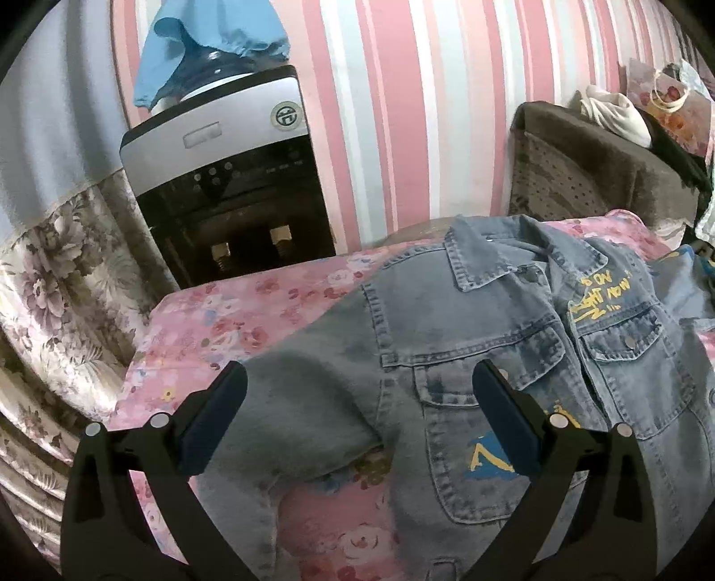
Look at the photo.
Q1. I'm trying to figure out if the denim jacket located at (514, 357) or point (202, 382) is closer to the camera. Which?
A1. denim jacket located at (514, 357)

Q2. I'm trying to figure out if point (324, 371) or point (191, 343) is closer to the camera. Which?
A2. point (324, 371)

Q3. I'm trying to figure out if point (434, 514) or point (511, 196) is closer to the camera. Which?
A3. point (434, 514)

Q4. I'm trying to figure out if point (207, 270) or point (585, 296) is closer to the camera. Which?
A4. point (585, 296)

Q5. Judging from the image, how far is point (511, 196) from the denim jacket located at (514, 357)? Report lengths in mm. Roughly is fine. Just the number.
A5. 864

